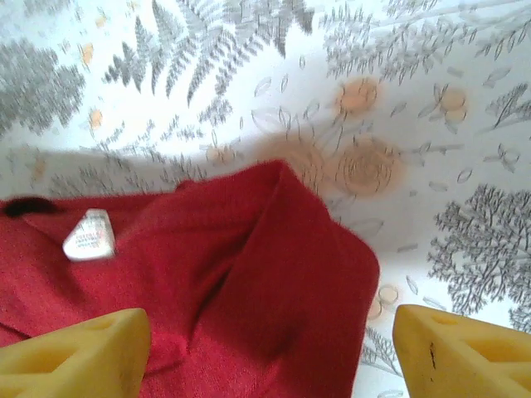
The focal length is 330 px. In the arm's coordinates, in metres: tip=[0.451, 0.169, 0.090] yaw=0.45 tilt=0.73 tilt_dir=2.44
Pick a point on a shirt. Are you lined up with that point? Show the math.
Shirt: at (207, 274)
Spot straight below the gripper: (286, 315)
Offset right in the picture ≈ -0.028 m
Offset up in the picture ≈ 0.013 m
Picture right, in the arm's axes = (cos(yaw), sin(yaw)) = (cos(0.45), sin(0.45)) = (0.900, 0.435)
Picture up, in the arm's axes = (-sin(yaw), cos(yaw)) = (-0.435, 0.900)
Move = offset right × picture right + offset up × picture up = -0.028 × (0.900, 0.435) + 0.013 × (-0.435, 0.900) = (-0.031, 0.000) m
Goal = tip + move = (0.451, 0.169) + (-0.031, 0.000) = (0.420, 0.169) m
Length of the move = √((-0.031)² + 0.000²) = 0.031 m
Lined up (within 0.02 m)? 0.031 ≥ 0.02, so no
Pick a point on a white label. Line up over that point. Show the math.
White label: at (89, 235)
Spot straight below the gripper: (286, 315)
Offset right in the picture ≈ -0.086 m
Offset up in the picture ≈ 0.031 m
Picture right, in the arm's axes = (cos(yaw), sin(yaw)) = (cos(0.45), sin(0.45)) = (0.900, 0.435)
Picture up, in the arm's axes = (-sin(yaw), cos(yaw)) = (-0.435, 0.900)
Move = offset right × picture right + offset up × picture up = -0.086 × (0.900, 0.435) + 0.031 × (-0.435, 0.900) = (-0.091, -0.010) m
Goal = tip + move = (0.451, 0.169) + (-0.091, -0.010) = (0.360, 0.159) m
Length of the move = √((-0.091)² + (-0.010)²) = 0.092 m
Lined up before the move (within 0.02 m)? 0.092 ≥ 0.02, so no
